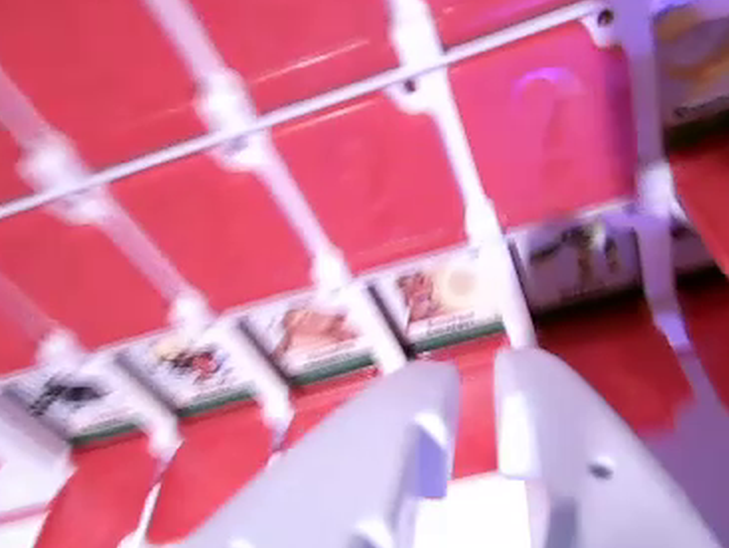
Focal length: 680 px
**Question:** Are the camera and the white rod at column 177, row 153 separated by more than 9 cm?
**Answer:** Yep

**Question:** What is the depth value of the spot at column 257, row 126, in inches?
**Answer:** ~4.5 in

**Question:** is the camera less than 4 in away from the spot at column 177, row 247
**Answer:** Nope

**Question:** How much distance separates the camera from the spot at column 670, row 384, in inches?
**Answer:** ~5.2 in

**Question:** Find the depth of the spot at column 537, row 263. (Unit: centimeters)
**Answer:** ~14.5 cm

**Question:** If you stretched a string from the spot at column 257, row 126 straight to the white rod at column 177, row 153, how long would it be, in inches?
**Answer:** ~0.6 in

